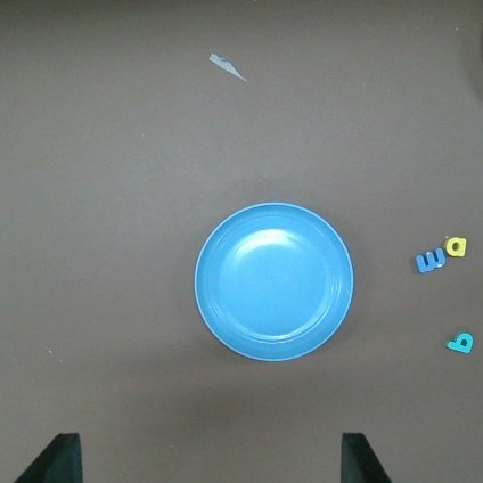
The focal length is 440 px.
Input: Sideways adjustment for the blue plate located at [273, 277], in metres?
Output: Right 0.052 m.
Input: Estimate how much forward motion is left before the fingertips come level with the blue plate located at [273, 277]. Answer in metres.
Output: 0.404 m.
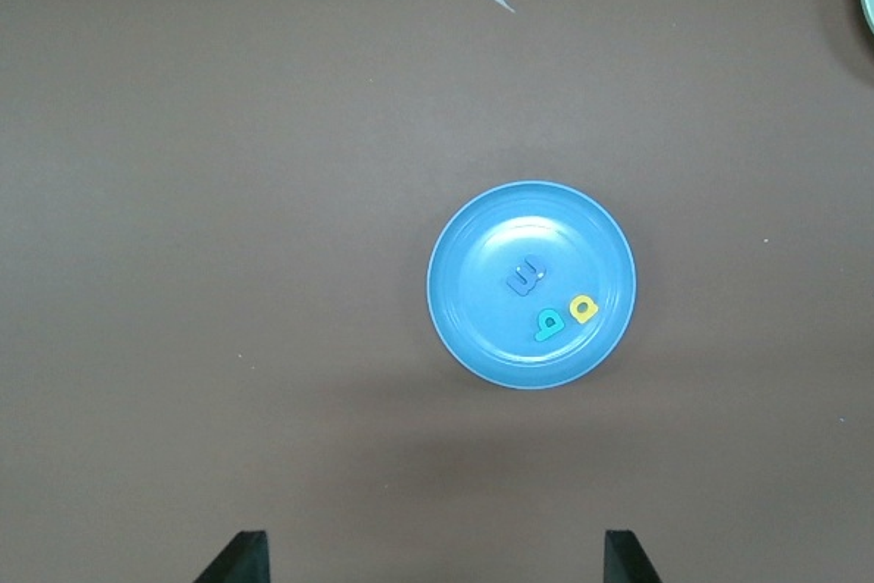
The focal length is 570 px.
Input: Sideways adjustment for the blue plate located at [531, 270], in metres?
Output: Right 0.064 m.
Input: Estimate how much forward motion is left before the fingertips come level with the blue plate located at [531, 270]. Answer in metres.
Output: 0.398 m.
